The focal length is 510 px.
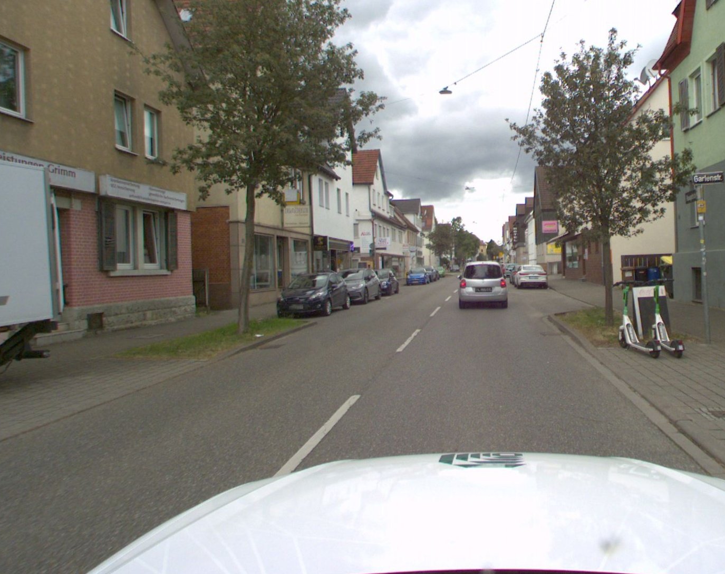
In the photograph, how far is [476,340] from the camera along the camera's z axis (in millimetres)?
10036

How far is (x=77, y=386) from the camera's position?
8.32m

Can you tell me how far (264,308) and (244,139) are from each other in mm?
10522

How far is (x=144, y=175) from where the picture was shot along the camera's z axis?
1574 cm

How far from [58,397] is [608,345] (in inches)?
327

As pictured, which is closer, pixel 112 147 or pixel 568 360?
pixel 568 360

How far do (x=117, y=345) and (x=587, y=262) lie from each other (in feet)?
85.5

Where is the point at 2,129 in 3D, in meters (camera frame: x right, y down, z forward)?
(-6.81, -3.10, 11.70)

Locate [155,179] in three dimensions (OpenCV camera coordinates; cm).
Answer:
(-567, -307, 1619)

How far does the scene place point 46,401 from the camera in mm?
7696

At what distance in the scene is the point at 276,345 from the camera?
11.7 m

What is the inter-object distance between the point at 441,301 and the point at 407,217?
169ft

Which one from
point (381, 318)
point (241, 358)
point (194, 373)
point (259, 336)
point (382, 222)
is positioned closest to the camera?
point (194, 373)

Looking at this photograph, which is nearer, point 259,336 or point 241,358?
point 241,358

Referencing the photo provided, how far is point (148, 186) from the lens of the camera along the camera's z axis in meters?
15.5

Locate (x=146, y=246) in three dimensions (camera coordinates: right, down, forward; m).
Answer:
(-6.04, -1.21, 16.73)

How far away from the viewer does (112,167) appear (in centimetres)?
1456

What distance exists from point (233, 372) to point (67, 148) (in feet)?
25.4

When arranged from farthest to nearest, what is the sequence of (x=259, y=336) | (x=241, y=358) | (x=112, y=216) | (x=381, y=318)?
1. (x=381, y=318)
2. (x=112, y=216)
3. (x=259, y=336)
4. (x=241, y=358)

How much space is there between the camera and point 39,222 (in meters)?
8.35

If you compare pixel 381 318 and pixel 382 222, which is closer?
pixel 381 318

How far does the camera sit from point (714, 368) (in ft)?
20.2

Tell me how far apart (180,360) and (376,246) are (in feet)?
116
